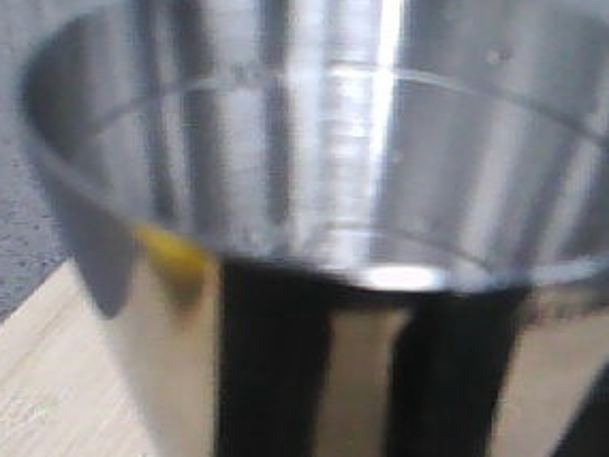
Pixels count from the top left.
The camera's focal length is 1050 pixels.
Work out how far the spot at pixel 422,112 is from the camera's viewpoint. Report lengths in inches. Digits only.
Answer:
4.3
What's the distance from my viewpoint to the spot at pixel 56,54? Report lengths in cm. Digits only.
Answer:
8.7
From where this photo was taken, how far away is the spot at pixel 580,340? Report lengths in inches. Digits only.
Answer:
2.6
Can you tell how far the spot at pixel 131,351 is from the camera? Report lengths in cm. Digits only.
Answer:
7.2
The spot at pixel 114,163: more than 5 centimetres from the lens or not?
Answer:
Yes
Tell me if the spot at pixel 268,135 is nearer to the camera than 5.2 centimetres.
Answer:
No
